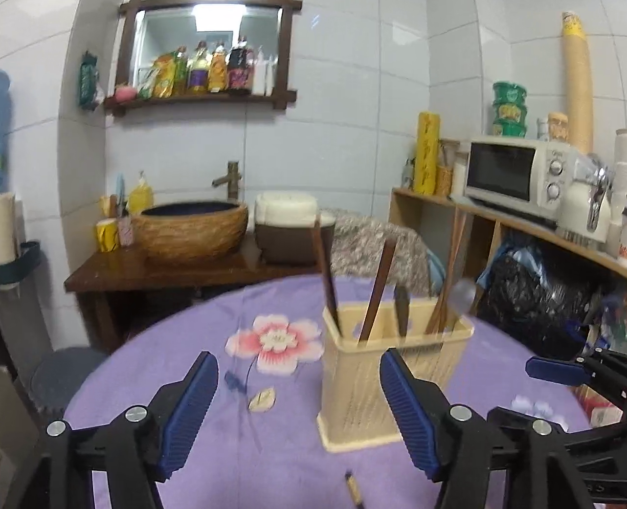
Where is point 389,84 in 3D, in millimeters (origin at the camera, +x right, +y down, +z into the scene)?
(365, -809, 1233)

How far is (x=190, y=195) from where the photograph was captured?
3.713ft

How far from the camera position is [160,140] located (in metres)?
1.026

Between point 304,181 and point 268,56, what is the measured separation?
579 millimetres

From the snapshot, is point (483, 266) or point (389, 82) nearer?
point (483, 266)

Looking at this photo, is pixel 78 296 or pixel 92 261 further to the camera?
pixel 92 261

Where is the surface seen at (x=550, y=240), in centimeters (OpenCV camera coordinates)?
(64.3, -5.3, 62.5)

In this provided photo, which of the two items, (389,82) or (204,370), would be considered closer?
(204,370)

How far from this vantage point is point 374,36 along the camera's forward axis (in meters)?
1.136

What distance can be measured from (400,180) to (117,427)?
58.27 inches

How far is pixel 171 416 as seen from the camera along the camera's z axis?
0.070 metres

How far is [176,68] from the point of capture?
88.5cm

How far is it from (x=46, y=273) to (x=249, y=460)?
2.897ft

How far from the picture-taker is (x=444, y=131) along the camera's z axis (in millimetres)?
1248

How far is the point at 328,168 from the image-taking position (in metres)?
1.278

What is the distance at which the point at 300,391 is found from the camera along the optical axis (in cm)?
37.4

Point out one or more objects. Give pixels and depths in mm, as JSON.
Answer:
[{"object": "utensil holder", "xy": [358, 388], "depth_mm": 252}, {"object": "purple flowered worktop", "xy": [181, 341], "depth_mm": 454}]

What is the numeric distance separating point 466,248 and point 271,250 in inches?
32.34
